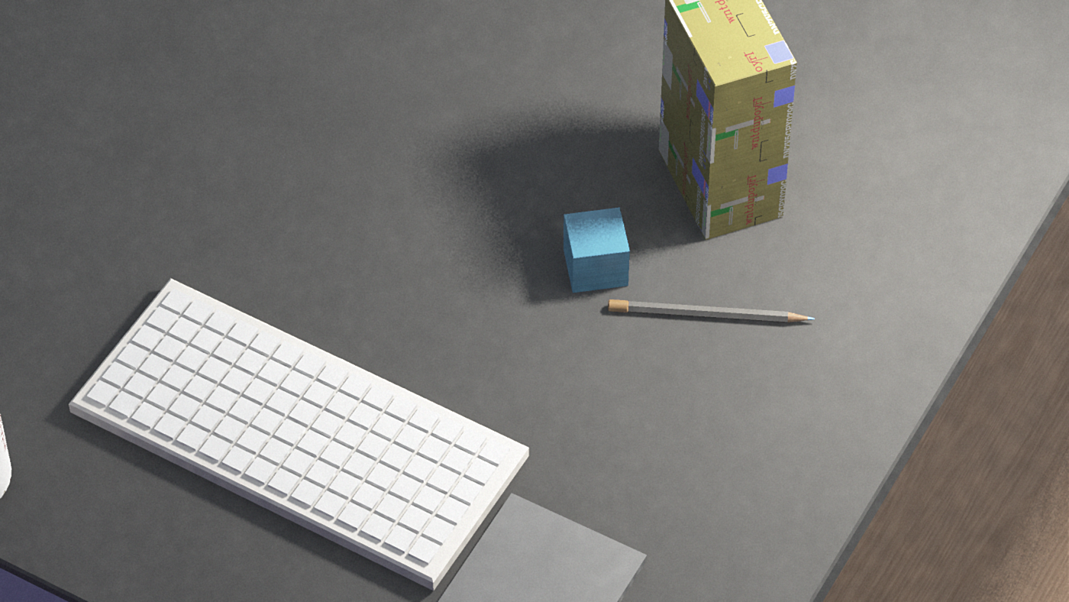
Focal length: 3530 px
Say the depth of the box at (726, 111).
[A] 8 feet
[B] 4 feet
A
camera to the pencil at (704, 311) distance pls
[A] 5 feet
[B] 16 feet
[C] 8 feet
C
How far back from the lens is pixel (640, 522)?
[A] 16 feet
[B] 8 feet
B
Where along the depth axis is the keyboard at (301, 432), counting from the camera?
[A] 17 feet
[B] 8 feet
B
